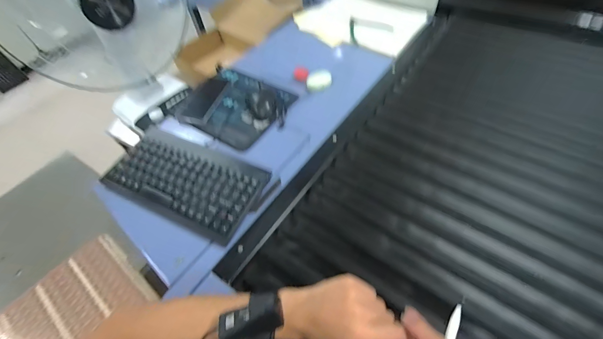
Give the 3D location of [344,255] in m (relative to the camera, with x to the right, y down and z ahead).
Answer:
(0.070, 0.139, 0.441)

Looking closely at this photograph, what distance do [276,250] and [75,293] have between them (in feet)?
1.999

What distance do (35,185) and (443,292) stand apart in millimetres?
1141

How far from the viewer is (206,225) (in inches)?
17.17

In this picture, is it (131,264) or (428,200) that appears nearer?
(428,200)

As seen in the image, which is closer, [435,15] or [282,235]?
[282,235]

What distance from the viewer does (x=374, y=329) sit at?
0.277 meters

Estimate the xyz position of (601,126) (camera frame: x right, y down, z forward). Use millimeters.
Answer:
(627, -90, 568)

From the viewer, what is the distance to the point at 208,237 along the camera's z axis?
0.433 meters

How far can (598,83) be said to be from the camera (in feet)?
2.098

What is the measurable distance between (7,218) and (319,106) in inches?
37.64

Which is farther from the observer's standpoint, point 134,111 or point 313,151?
point 134,111

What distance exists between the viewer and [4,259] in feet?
2.396

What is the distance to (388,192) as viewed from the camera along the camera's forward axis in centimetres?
50.0

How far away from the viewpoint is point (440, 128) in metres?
0.563

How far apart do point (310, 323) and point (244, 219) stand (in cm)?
19.7

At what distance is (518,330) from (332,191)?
0.318 metres

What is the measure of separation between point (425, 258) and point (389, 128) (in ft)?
0.887

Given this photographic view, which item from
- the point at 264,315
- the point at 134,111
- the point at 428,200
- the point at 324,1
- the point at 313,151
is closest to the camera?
the point at 264,315

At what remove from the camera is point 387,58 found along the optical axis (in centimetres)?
70.0

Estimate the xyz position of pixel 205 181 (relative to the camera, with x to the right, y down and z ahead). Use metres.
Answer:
(-0.169, 0.021, 0.476)

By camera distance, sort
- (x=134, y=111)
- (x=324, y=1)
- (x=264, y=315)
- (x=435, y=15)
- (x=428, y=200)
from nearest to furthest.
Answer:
(x=264, y=315)
(x=428, y=200)
(x=435, y=15)
(x=324, y=1)
(x=134, y=111)

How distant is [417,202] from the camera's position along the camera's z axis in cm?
47.9
